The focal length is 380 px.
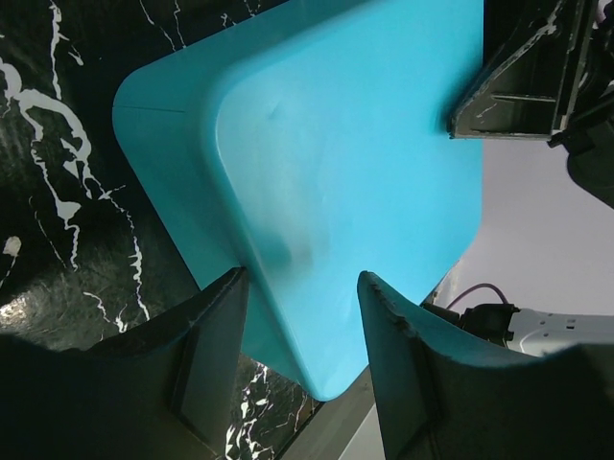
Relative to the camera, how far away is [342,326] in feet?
0.625

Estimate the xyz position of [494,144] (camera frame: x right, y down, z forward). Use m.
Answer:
(0.347, -0.167, 0.692)

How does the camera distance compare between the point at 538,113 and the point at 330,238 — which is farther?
the point at 538,113

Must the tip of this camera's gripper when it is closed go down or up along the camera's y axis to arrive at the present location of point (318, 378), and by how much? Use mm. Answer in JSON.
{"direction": "down", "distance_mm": 53}

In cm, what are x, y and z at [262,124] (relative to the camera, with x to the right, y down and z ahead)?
(-1.5, -3.6, 12.4)

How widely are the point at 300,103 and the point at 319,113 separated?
1.1 cm

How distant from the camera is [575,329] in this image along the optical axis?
1.422 ft

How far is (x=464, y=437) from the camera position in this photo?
0.061 metres

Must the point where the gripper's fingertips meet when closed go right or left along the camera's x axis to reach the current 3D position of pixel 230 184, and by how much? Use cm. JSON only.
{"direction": "left", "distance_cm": 2.4}

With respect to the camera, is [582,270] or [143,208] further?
[582,270]

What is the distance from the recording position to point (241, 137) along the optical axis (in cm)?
12.0

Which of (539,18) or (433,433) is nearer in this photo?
(433,433)

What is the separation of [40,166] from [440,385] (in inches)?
5.51

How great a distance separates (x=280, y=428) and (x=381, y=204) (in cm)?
23.1

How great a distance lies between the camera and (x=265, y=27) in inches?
5.97

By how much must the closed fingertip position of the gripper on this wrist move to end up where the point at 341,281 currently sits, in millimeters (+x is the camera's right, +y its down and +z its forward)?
(18, 4, 30)

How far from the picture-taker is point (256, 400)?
27.6 cm

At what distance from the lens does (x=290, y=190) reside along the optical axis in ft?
0.462

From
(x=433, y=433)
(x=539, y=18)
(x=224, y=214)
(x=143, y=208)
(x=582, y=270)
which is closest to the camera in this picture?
(x=433, y=433)

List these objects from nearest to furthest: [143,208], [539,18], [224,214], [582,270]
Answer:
[224,214] < [143,208] < [539,18] < [582,270]

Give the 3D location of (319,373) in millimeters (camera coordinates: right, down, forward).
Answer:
(6, 70, 188)

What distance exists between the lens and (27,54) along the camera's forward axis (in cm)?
11.7

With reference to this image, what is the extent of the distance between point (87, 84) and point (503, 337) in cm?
51.1

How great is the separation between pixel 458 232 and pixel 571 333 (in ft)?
0.945

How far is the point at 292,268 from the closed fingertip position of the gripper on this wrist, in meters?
0.008

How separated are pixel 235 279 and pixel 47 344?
0.081 metres

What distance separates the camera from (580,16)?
215mm
